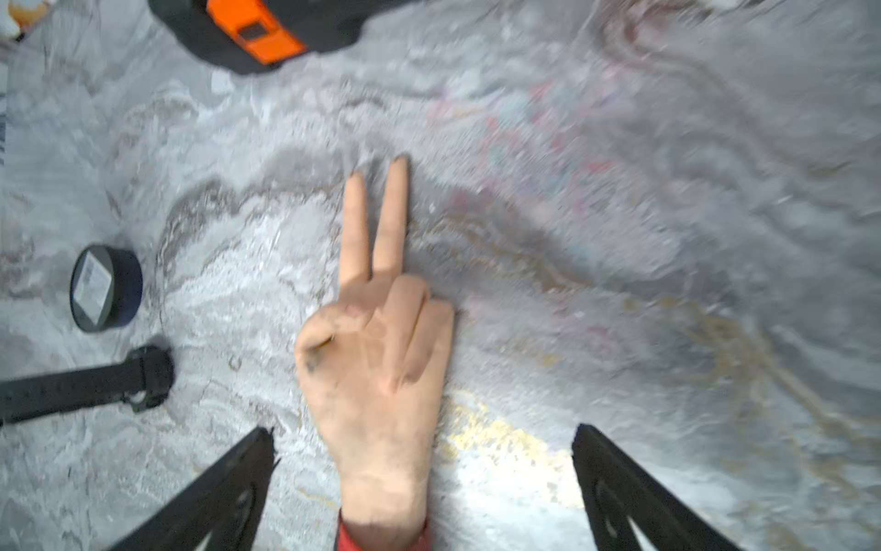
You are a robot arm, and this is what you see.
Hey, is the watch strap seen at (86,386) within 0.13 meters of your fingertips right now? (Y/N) N
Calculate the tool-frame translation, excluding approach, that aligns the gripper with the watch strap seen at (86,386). left: 0.261 meters, then down: 0.091 meters
